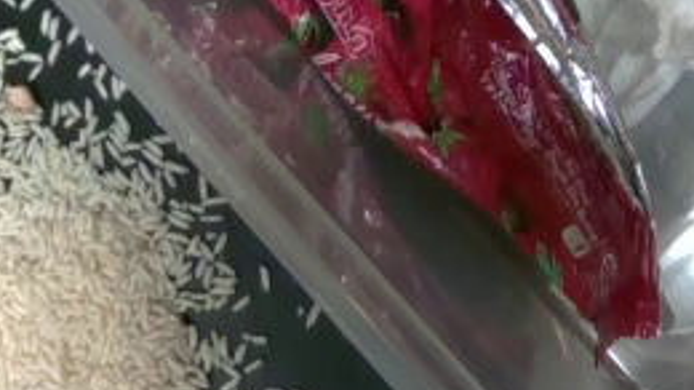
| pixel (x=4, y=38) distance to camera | 0.233 m |
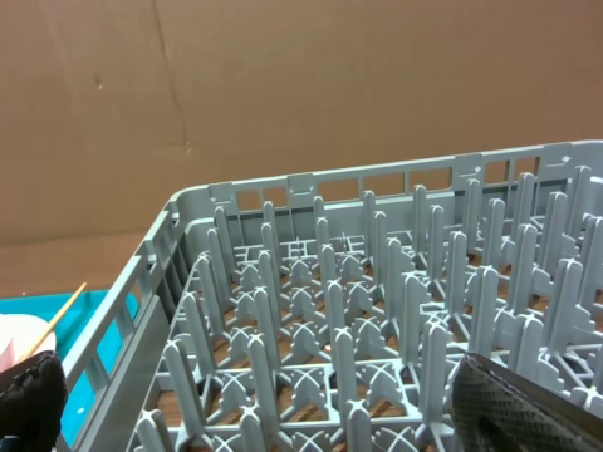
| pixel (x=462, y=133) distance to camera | 0.585 m |
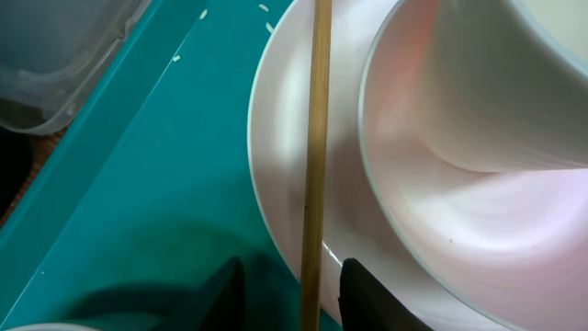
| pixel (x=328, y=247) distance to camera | 0.125 m |
